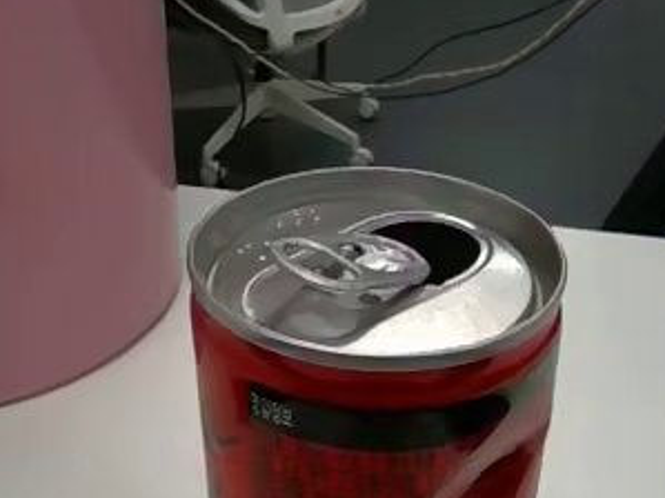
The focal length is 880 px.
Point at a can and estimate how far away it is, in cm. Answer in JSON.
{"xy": [374, 405], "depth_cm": 10.4}
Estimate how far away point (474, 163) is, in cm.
246.1
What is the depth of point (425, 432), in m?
0.106
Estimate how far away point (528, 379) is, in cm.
11.2
